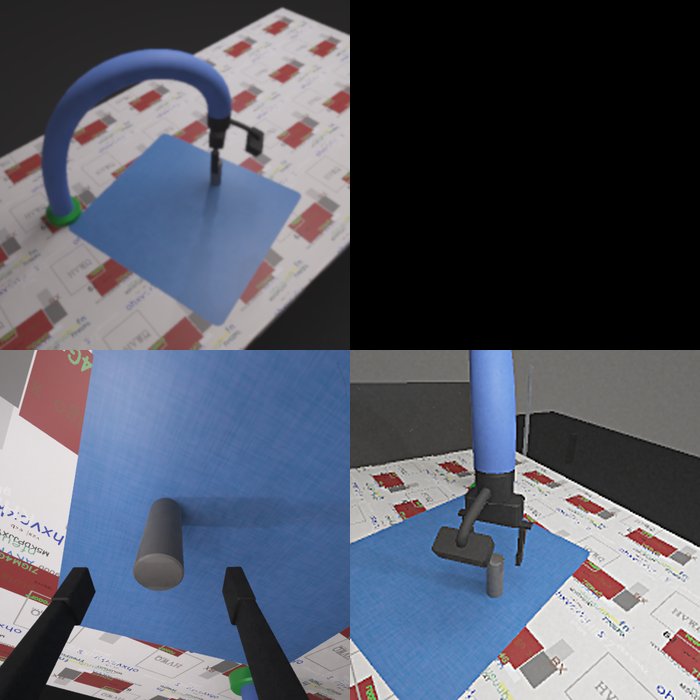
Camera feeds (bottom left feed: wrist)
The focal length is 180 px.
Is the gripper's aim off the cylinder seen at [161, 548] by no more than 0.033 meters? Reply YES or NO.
YES

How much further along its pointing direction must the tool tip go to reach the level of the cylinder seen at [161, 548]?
0.4 inches

